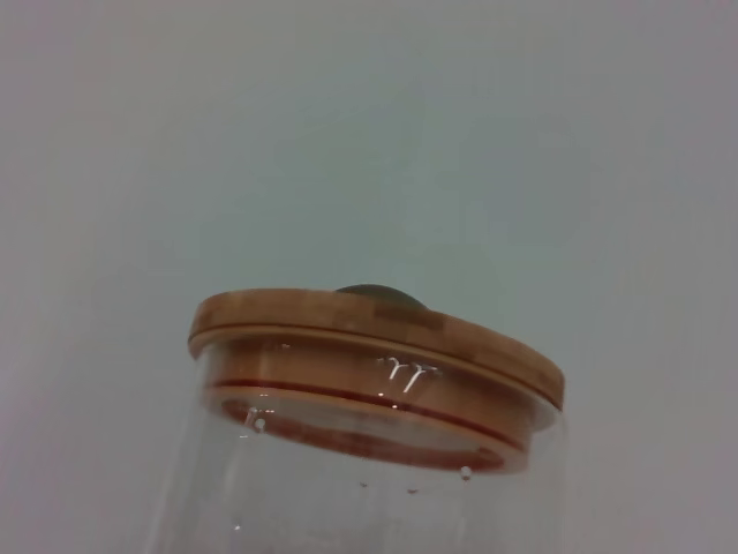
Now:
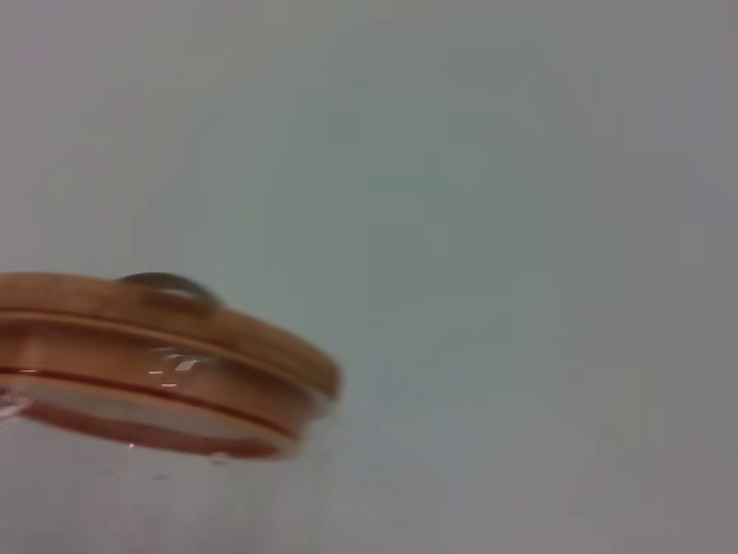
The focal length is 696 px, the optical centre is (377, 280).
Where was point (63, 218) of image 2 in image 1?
[258, 232]
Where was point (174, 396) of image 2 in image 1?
[412, 408]
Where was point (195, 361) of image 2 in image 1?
[429, 373]
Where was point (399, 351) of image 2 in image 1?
[599, 354]
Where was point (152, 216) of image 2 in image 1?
[337, 225]
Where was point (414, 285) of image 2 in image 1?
[611, 283]
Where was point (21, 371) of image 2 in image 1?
[262, 384]
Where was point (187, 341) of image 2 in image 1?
[423, 352]
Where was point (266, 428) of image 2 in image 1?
[497, 441]
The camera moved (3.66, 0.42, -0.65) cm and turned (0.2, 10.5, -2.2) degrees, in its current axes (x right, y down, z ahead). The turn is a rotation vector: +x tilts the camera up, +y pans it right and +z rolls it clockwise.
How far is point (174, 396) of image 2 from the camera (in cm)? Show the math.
Same point in image 1: (412, 408)
Lens distortion: small
Without the rotation = (412, 408) rotated by (-0.2, -10.5, 2.2) degrees = (279, 410)
Parallax in x = 279 - 174 = 105 px
Pixels from centre = 279 - 377 = -98 px
Depth = (focal length · move right - pixels from centre · move ahead) / parallax = (696 · 3.66 - (-98) · (-0.65)) / 105 = (2547.36 - 63.7) / 105 = 2483.66 / 105 = 23.7 cm
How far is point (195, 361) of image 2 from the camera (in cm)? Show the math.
Same point in image 1: (429, 373)
Lens distortion: small
Without the rotation = (429, 373) rotated by (-0.2, -10.5, 2.2) degrees = (297, 375)
Parallax in x = 297 - 195 = 102 px
Pixels from centre = 297 - 377 = -80 px
Depth = (focal length · move right - pixels from centre · move ahead) / parallax = (696 · 3.66 - (-80) · (-0.65)) / 102 = (2547.36 - 52) / 102 = 2495.36 / 102 = 24.5 cm
